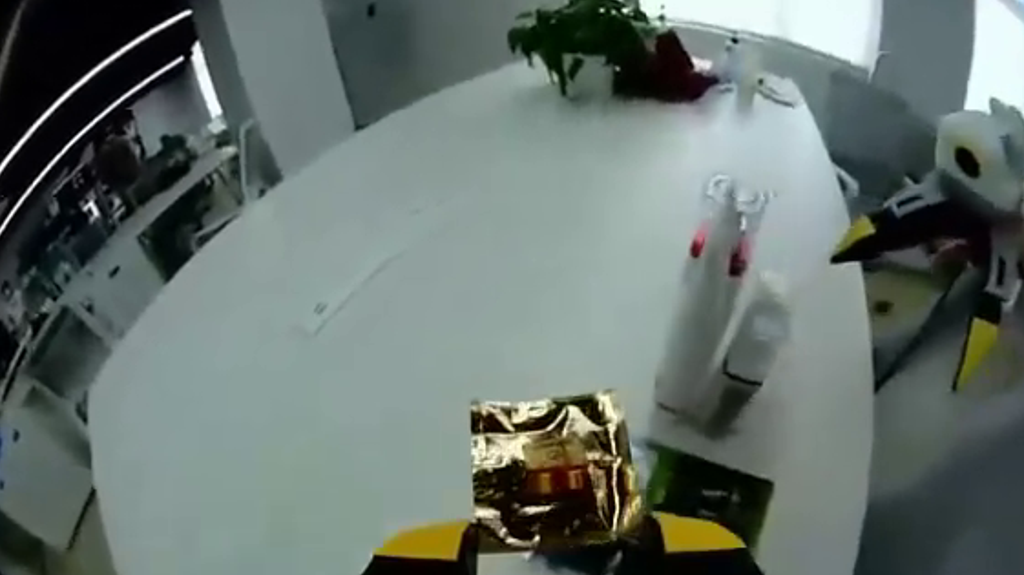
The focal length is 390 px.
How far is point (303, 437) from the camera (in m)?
0.308
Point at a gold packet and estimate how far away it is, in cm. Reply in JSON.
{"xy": [555, 488], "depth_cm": 13.4}
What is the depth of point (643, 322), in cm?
35.4
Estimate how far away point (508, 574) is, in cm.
22.8
